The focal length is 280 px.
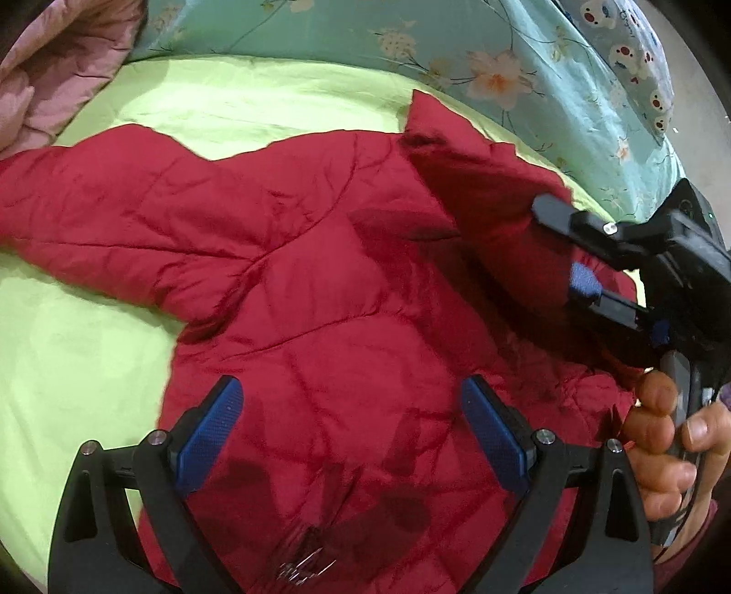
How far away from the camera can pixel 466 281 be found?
0.654ft

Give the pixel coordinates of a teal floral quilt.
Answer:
(346, 32)

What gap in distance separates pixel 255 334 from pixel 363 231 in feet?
0.324

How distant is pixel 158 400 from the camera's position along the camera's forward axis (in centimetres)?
13.1

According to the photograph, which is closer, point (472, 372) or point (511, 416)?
point (511, 416)

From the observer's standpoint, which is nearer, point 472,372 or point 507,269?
point 507,269

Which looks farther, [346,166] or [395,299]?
[346,166]

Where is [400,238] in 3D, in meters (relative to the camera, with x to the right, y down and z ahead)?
(0.035, -0.043, 0.197)

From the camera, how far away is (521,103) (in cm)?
28.6

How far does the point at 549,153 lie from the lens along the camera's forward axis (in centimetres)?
34.9

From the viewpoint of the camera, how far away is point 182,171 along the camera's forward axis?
5.35 inches

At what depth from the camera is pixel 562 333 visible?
201 millimetres

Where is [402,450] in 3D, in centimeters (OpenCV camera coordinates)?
(2.6, 7.8, 12.8)

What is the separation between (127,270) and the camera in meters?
0.126

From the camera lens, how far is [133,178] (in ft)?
0.416

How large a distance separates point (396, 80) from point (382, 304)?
322 millimetres

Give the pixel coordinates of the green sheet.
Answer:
(77, 357)

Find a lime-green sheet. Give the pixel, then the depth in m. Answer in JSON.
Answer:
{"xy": [256, 98], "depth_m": 0.250}

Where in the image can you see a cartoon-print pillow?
(635, 50)

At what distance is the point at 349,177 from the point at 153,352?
0.628ft

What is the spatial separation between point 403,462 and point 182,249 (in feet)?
0.542
